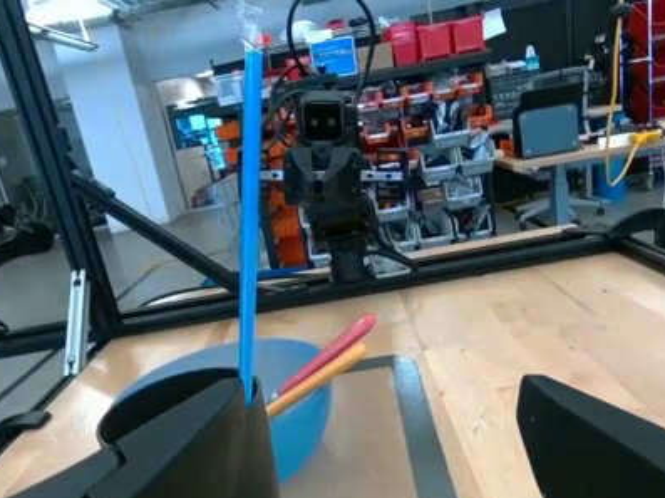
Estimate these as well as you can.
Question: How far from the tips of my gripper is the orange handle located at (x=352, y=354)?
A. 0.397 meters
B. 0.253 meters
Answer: B

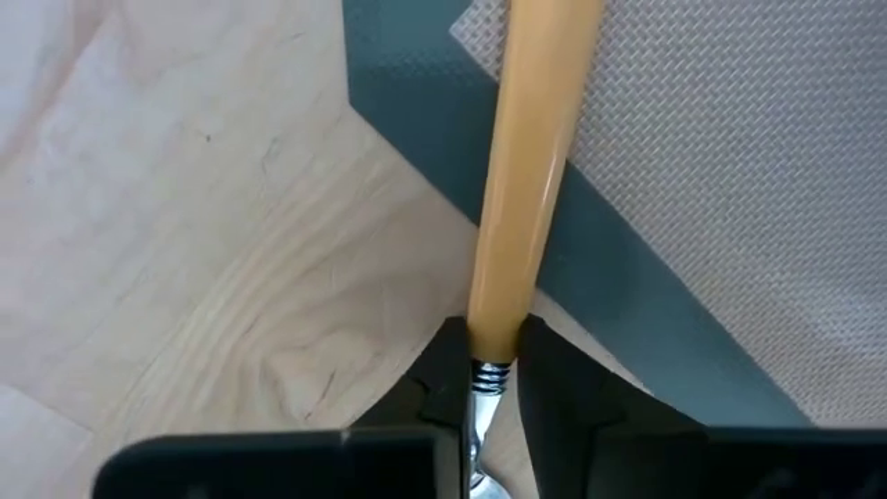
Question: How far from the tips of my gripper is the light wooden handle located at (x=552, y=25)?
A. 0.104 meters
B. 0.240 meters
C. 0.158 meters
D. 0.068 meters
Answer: D

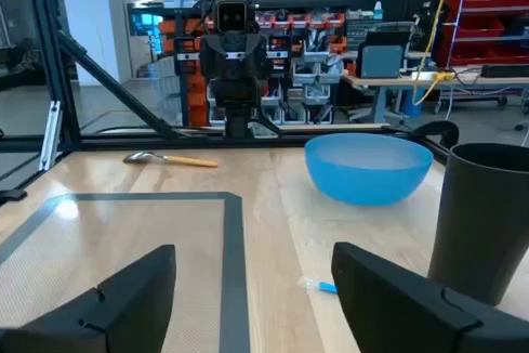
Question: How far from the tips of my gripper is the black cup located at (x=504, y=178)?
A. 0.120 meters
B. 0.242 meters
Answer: B

